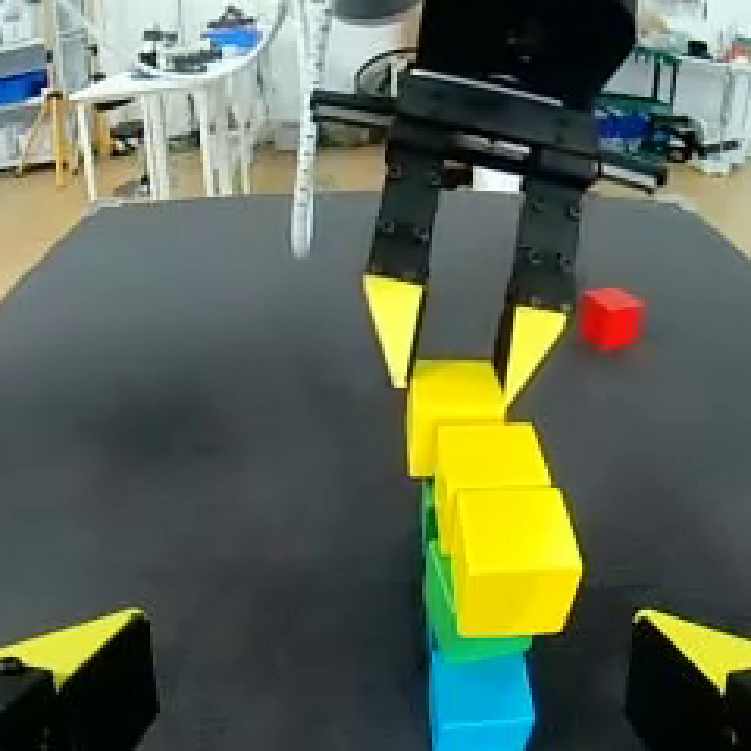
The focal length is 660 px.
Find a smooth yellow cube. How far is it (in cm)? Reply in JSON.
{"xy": [480, 458], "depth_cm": 19.6}
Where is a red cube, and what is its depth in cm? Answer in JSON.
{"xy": [614, 317], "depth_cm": 41.6}
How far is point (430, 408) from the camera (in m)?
0.218
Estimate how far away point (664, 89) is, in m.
3.943
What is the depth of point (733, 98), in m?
4.004
